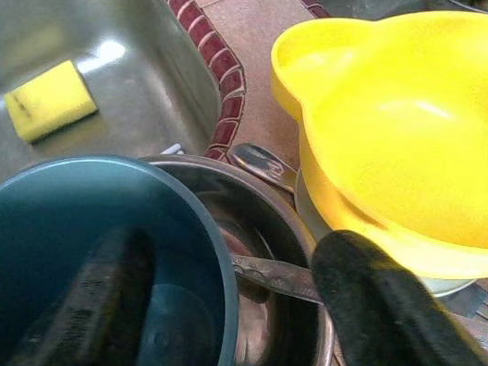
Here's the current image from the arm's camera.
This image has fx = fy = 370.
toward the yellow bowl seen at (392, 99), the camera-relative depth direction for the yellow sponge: closer
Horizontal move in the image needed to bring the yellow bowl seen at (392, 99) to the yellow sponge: left.
